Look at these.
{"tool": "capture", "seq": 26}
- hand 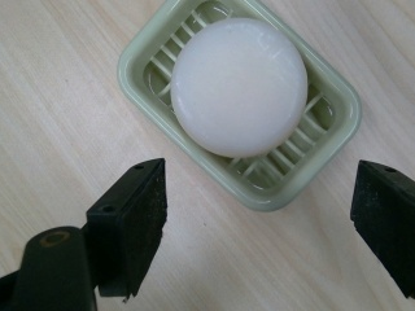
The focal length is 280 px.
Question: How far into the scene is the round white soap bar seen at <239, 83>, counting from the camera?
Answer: 13 cm.

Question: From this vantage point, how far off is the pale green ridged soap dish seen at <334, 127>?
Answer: 15 cm.

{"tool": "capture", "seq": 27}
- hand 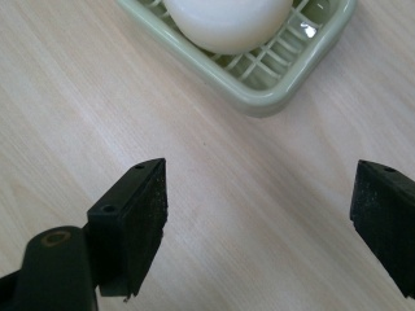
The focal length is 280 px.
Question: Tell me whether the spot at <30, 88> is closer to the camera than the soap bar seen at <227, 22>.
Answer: No.

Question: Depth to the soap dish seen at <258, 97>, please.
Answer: 14 cm.

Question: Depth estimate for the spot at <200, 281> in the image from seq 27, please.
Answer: 18 cm.

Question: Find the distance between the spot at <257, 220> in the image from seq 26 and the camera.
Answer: 18 cm.

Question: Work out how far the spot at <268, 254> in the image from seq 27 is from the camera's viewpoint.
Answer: 17 cm.

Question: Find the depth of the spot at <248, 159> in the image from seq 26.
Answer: 17 cm.

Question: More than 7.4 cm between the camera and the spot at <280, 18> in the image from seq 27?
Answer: Yes.

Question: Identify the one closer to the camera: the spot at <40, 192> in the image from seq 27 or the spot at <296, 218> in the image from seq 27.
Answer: The spot at <296, 218> in the image from seq 27.

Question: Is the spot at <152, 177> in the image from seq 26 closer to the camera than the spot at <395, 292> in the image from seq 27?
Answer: Yes.

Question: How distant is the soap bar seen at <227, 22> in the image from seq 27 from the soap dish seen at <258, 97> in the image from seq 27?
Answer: 4 cm.

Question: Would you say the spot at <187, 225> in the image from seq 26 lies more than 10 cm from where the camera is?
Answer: Yes.

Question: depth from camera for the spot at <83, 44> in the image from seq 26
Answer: 19 cm.

